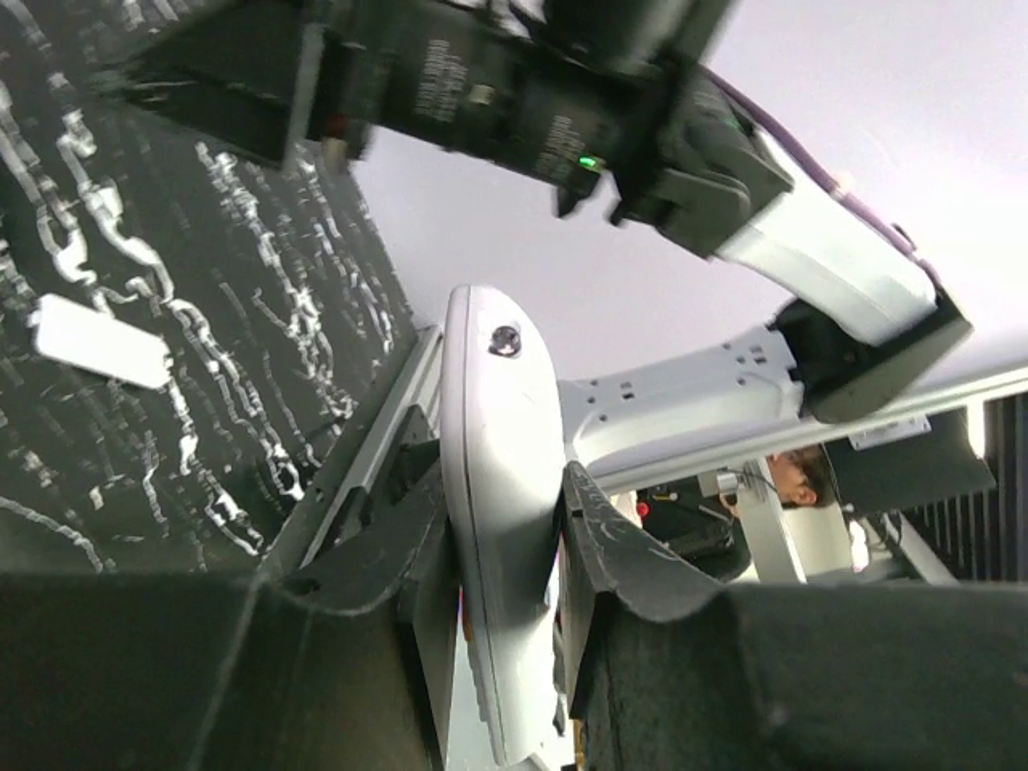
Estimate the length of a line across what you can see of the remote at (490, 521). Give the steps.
Physical size ≈ 1.8 cm
Edges: (452, 524), (555, 517)
Apparent size = sqrt((555 - 452)^2 + (524 - 517)^2) = 103 px
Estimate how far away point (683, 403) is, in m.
0.48
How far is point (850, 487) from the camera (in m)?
0.95
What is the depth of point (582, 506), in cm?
10.8
